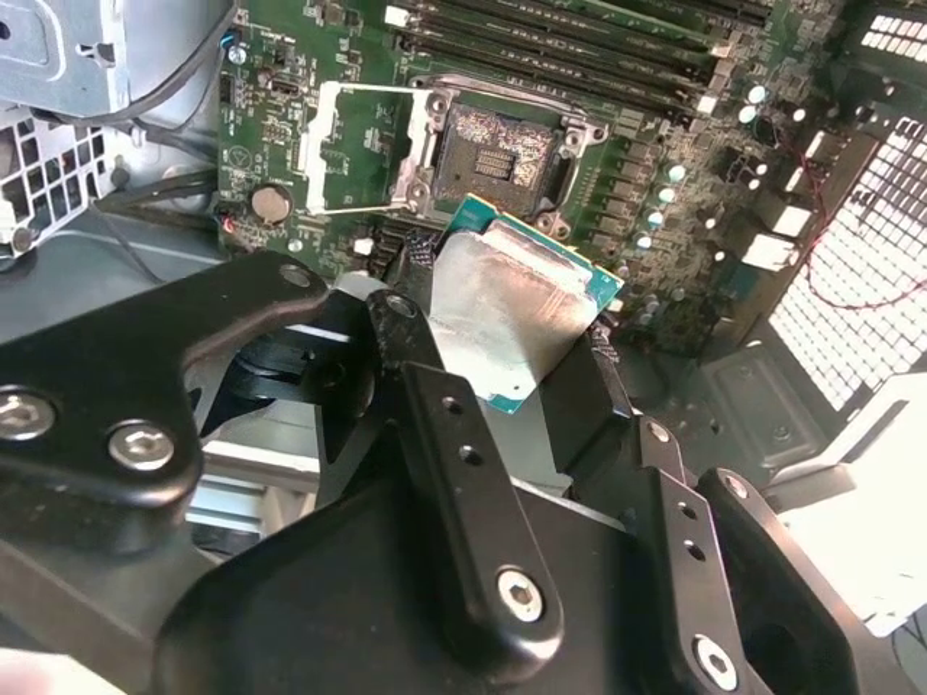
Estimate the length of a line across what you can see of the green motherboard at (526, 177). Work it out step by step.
Real span ~ 28.7 cm
Endpoints: (220, 177), (761, 177)
Span in the image = 761 - 220 = 541 px
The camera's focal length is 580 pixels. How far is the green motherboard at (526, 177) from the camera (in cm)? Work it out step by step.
Distance from the camera = focal length * real span / span in the image = 580 * 28.7 / 541 = 30.8 cm
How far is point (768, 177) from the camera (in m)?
0.30
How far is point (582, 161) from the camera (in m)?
0.30
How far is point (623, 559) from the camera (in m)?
0.08
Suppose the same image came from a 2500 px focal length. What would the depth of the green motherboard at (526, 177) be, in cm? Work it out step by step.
Distance from the camera = focal length * real span / span in the image = 2500 * 28.7 / 541 = 132.6 cm
